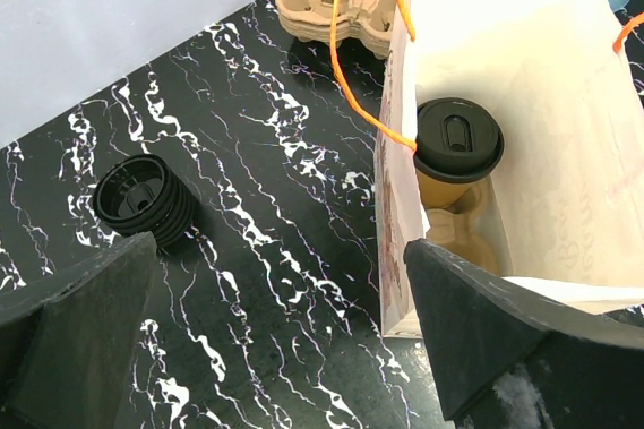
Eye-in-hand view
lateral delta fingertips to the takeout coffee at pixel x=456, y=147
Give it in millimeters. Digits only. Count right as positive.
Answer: 149
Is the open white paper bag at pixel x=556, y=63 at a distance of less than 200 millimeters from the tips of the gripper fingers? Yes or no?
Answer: No.
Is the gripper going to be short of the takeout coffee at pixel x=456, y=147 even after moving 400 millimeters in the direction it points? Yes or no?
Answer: No.
